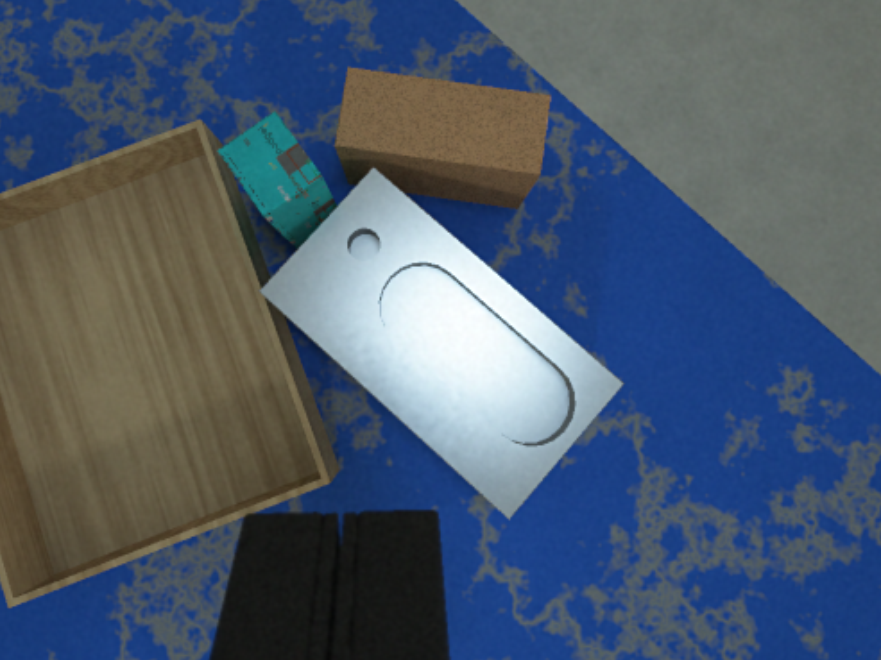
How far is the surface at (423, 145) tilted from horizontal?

1 deg

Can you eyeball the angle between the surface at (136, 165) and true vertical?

0 deg

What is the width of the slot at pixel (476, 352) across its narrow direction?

4.3cm

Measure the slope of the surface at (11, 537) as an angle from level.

90 deg

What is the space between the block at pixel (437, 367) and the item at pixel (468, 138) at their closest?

0.5cm

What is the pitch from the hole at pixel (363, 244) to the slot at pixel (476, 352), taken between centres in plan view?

7.8cm

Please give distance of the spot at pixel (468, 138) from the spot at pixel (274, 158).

9.6cm

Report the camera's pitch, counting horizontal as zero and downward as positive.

87 deg

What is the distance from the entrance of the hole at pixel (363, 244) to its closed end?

1.6cm

